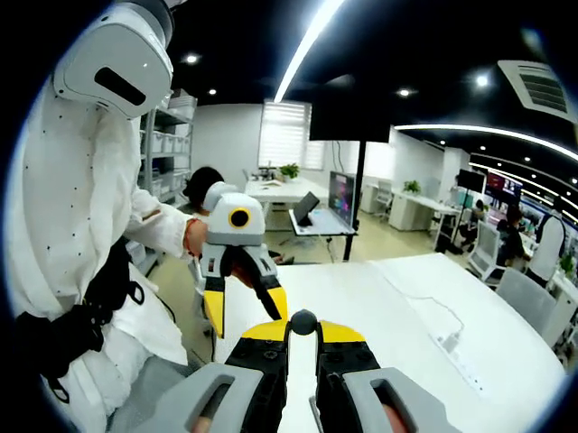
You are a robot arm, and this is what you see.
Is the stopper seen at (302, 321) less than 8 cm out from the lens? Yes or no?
no

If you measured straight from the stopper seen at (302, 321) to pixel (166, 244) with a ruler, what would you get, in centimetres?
30.6

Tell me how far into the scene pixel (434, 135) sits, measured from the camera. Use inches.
164.0

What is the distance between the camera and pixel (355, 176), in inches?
31.0

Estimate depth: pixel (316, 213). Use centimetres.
103.0

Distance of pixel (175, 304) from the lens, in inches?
49.7

